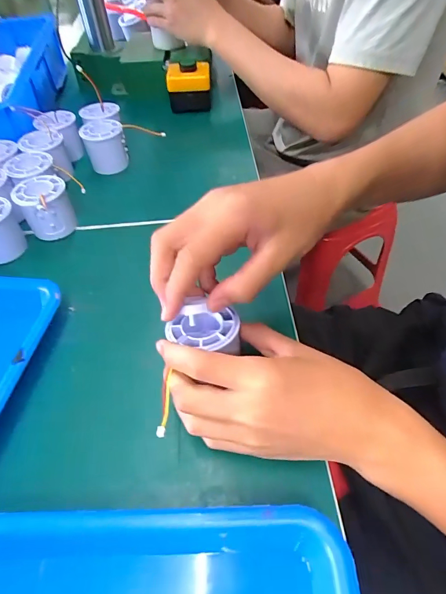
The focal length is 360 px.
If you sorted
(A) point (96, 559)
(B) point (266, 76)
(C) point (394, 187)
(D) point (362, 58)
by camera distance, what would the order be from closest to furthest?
(A) point (96, 559) → (C) point (394, 187) → (D) point (362, 58) → (B) point (266, 76)

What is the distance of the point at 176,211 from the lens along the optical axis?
599 millimetres

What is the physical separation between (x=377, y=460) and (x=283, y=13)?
97.4 centimetres

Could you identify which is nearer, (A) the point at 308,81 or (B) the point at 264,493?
(B) the point at 264,493

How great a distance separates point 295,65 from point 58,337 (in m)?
0.504

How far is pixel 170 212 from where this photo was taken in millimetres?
598

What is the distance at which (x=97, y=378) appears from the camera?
32.2 centimetres

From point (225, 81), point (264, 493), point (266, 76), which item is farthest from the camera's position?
point (225, 81)

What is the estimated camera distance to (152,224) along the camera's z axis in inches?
17.03

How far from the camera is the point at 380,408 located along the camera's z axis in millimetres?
235

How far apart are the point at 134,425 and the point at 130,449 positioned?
20 millimetres

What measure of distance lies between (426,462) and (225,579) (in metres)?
0.142

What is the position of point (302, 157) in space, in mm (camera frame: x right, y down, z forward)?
(170, -299, 781)

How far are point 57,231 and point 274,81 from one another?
391 mm

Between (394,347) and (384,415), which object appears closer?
(384,415)

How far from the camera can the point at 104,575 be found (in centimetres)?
22.0

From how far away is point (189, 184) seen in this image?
22.29 inches

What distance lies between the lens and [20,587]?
21.5cm

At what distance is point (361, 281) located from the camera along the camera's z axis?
1375 millimetres

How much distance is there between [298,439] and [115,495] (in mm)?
136

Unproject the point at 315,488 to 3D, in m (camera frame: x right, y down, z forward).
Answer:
(0.065, 0.134, 0.255)

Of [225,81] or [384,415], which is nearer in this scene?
[384,415]

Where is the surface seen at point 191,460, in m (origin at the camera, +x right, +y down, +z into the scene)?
(-0.023, 0.120, 0.266)
